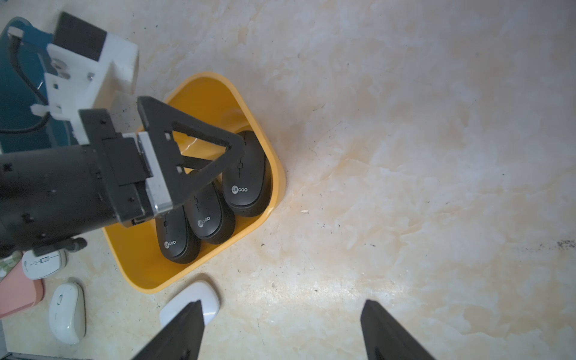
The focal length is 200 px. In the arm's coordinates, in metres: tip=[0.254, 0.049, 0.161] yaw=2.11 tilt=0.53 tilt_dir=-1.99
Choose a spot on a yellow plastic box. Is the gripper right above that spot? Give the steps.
Yellow plastic box: at (139, 255)
Going straight down, the gripper lands at: (325, 229)
Error right in the image ≈ -0.227 m
Error up in the image ≈ -0.038 m
Image right, in the arm's axes = (cos(yaw), sin(yaw)) = (cos(2.11), sin(2.11)) = (-0.513, 0.858)
Image up, in the arm's axes = (-sin(yaw), cos(yaw)) = (-0.858, -0.513)
Move = error right × image right + error up × image up = -0.227 × (-0.513, 0.858) + (-0.038) × (-0.858, -0.513) = (0.149, -0.175) m
New position = tip + move = (0.254, 0.049) + (0.149, -0.175) = (0.403, -0.126) m
Length of the move = √(0.149² + (-0.175)²) = 0.230 m
Lined up (within 0.02 m)? 0.230 ≥ 0.02, so no
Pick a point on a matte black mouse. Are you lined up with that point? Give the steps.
Matte black mouse: at (178, 243)
Going straight down, the gripper lands at: (325, 229)
Error right in the image ≈ -0.173 m
Error up in the image ≈ -0.021 m
Image right, in the arm's axes = (cos(yaw), sin(yaw)) = (cos(2.11), sin(2.11)) = (-0.513, 0.858)
Image up, in the arm's axes = (-sin(yaw), cos(yaw)) = (-0.858, -0.513)
Move = error right × image right + error up × image up = -0.173 × (-0.513, 0.858) + (-0.021) × (-0.858, -0.513) = (0.107, -0.138) m
New position = tip + move = (0.254, 0.049) + (0.107, -0.138) = (0.361, -0.089) m
Length of the move = √(0.107² + (-0.138)²) = 0.175 m
Lined up (within 0.02 m)? 0.175 ≥ 0.02, so no
